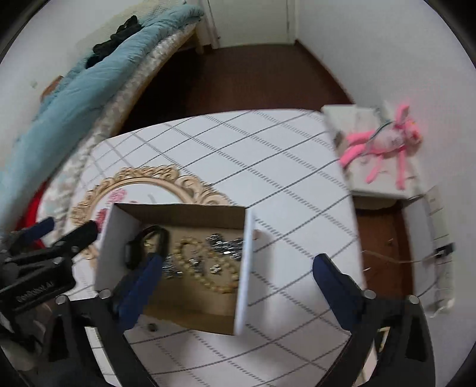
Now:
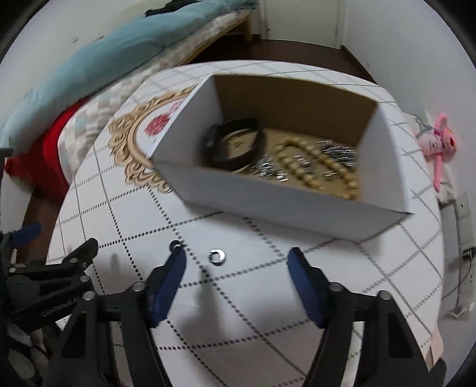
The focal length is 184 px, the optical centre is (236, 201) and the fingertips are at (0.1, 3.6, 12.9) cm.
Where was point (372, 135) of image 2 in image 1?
[246, 233]
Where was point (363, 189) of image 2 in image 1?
[240, 283]
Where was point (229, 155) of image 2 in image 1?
[144, 257]
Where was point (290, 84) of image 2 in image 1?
[175, 206]
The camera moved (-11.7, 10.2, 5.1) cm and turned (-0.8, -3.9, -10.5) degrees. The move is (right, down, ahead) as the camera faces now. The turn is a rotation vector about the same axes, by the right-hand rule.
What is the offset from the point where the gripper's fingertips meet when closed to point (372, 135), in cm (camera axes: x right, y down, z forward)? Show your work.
Same point in image 1: (246, 233)
Lens distortion: too large to triangulate
Depth ≈ 13.6 cm
Right of the camera ≈ 13.5 cm
Down from the camera ≈ -6.6 cm
From the fingertips = (right, down, depth) - fingertips = (13.5, -6.6, 13.6) - (0.1, 3.6, 12.9) = (13.4, -10.2, 0.7) cm
Would closing now pinch that exact spot? no
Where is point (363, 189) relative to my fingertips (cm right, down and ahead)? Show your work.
Same point in image 1: (240, 283)
Lens distortion: too large to triangulate
Depth ≈ 14.9 cm
Right of the camera ≈ 12.4 cm
Down from the camera ≈ -1.2 cm
From the fingertips = (right, down, depth) - fingertips = (12.4, -1.2, 14.9) - (0.1, 3.6, 12.9) = (12.3, -4.8, 2.0) cm
Would closing now pinch that exact spot? no
